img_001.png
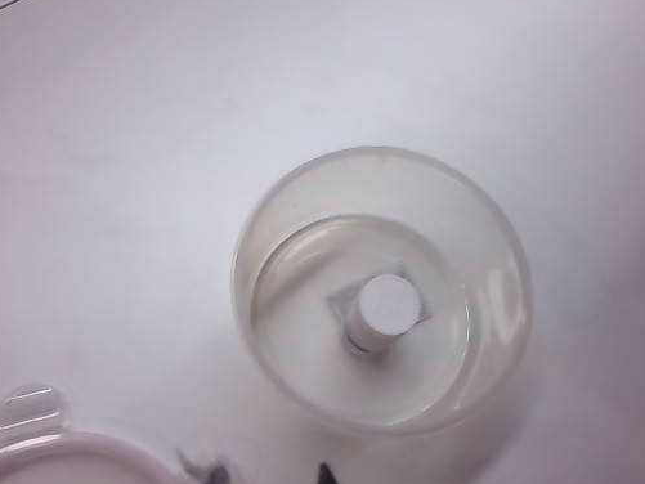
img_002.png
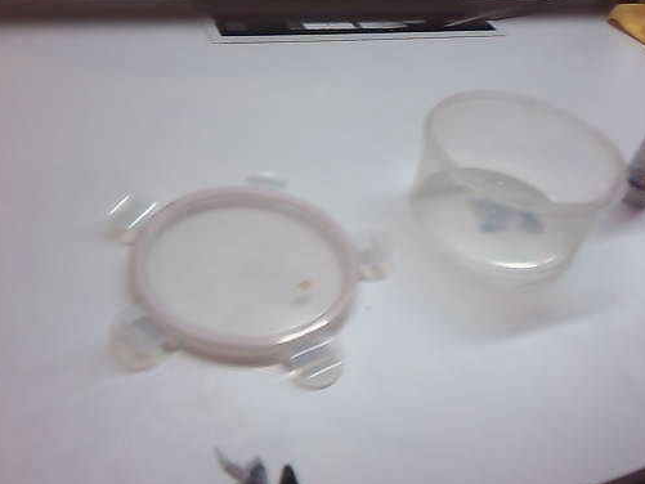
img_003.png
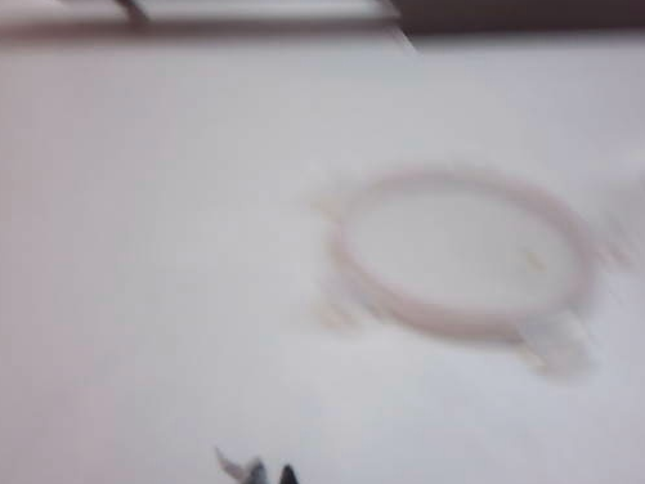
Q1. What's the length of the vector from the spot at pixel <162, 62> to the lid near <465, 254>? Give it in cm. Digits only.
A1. 40.6

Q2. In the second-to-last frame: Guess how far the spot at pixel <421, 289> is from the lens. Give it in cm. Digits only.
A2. 41.7

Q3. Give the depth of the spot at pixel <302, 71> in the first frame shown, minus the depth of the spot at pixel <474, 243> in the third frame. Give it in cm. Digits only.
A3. 6.8

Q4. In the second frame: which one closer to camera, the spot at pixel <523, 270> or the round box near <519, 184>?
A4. spot at pixel <523, 270>

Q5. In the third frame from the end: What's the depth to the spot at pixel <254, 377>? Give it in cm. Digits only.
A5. 34.0

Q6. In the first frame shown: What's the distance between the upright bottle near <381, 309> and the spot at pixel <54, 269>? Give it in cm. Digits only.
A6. 19.8

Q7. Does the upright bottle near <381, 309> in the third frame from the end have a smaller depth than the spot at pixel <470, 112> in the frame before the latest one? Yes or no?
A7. yes

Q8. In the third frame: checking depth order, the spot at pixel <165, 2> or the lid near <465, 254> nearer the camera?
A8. lid near <465, 254>

